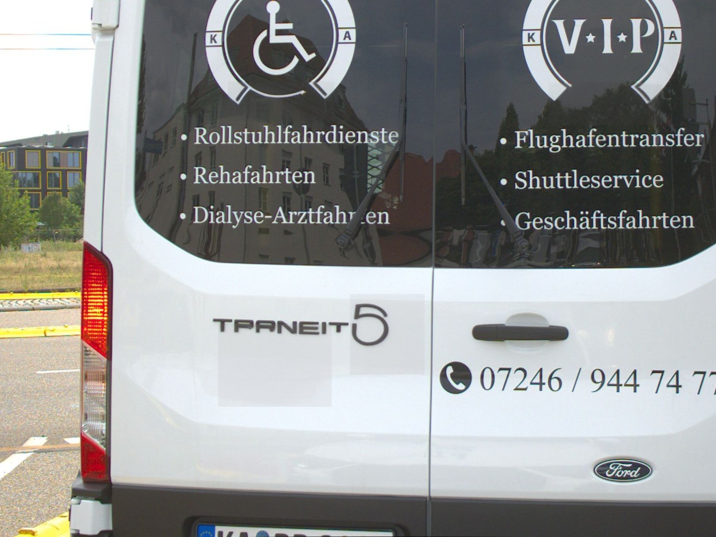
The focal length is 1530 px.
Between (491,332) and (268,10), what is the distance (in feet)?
3.34

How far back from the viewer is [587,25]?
3800 mm

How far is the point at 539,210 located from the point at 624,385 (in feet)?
1.57

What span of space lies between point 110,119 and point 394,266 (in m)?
0.86

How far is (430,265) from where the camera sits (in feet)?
12.5

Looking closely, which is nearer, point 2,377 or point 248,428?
point 248,428

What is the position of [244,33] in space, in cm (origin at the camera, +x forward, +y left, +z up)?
(393, 29, 60)

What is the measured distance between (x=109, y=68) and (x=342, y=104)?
629mm

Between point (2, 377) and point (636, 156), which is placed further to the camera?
point (2, 377)

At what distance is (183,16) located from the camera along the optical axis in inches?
158

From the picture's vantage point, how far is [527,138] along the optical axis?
12.3 ft

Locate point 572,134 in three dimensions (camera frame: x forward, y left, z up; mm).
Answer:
(3851, -539, 333)

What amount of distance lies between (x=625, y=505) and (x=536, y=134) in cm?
94

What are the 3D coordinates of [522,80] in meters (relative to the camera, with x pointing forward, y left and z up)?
(3.70, -0.40, 0.45)

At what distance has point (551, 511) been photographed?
3767 mm

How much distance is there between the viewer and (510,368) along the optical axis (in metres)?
3.77

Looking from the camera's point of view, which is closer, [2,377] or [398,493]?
[398,493]

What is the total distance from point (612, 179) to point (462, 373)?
600 mm

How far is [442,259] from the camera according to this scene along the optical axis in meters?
3.77

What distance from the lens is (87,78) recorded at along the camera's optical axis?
399 cm

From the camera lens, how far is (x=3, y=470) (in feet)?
30.6
